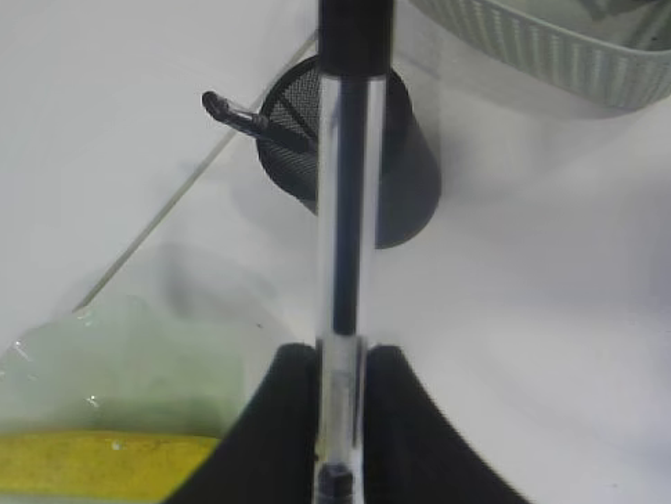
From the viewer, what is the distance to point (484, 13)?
367 millimetres

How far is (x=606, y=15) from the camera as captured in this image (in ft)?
1.389

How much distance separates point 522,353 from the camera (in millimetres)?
386

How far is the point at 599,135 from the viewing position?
40.3cm

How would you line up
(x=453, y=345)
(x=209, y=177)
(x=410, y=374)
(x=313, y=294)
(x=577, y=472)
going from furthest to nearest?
(x=209, y=177)
(x=313, y=294)
(x=453, y=345)
(x=577, y=472)
(x=410, y=374)

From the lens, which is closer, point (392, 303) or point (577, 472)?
point (577, 472)

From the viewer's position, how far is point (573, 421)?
37.0cm

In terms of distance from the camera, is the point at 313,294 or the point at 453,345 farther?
the point at 313,294

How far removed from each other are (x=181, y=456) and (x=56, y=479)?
84mm

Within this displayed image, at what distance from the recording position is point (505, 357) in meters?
0.388

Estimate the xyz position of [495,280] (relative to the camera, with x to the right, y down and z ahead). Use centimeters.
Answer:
(9.4, 1.6, 40.1)

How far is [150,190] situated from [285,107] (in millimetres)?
164

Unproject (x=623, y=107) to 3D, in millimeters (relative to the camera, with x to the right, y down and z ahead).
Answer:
(168, -85, 398)

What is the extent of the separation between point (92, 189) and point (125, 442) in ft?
0.631

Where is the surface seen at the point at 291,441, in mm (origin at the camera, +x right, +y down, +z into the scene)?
(-6, 24, 88)

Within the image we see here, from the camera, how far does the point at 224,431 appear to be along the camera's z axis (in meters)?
0.414

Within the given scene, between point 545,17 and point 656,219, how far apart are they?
0.150 m

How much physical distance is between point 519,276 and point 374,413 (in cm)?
31.2

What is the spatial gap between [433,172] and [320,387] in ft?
1.011

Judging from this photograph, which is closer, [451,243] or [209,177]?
[451,243]

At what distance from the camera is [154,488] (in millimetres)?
396

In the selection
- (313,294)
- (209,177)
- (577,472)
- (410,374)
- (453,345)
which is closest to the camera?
(410,374)

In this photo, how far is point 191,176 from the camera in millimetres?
481
